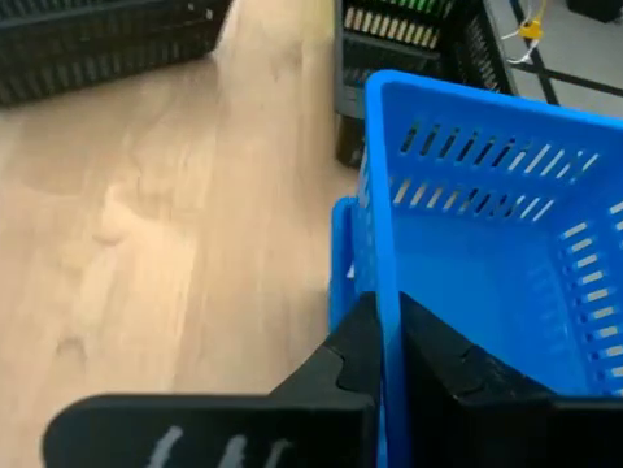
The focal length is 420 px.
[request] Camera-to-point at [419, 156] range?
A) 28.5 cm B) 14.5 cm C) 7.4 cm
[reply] B) 14.5 cm
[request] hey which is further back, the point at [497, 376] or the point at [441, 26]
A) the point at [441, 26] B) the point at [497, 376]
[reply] A) the point at [441, 26]
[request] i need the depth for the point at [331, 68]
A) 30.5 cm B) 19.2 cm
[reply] A) 30.5 cm
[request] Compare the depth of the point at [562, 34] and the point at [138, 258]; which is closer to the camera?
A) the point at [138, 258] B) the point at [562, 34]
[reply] A) the point at [138, 258]
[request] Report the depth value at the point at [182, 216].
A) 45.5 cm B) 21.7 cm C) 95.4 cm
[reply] B) 21.7 cm
